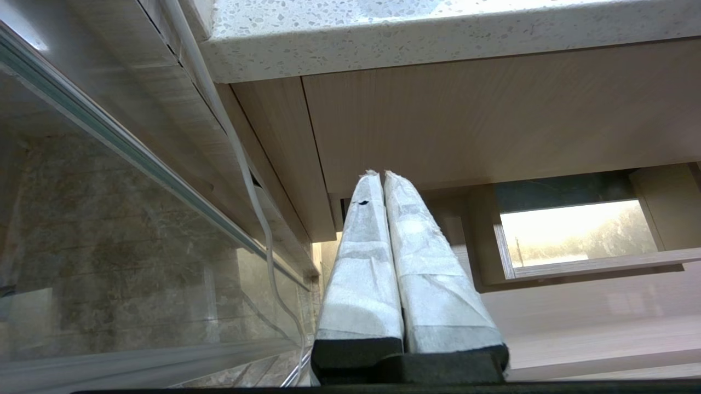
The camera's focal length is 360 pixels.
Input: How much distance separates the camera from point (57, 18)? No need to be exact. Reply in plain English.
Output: Along the camera's viewing axis, point (57, 18) is 154 millimetres out.
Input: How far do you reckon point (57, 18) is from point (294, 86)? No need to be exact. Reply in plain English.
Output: The segment joining point (57, 18) and point (294, 86) has a length of 160 millimetres.
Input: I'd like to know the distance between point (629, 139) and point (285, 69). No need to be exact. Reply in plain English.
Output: Taking depth into account, point (629, 139) and point (285, 69) are 462 millimetres apart.
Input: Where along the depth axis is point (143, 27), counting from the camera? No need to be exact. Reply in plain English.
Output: Point (143, 27) lies at roughly 174 millimetres from the camera.
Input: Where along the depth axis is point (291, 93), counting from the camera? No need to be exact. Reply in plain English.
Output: From the look of it, point (291, 93) is 300 millimetres from the camera.
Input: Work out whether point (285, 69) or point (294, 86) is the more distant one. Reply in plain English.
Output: Out of point (285, 69) and point (294, 86), the one further from the camera is point (294, 86).
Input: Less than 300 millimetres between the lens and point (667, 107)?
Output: No
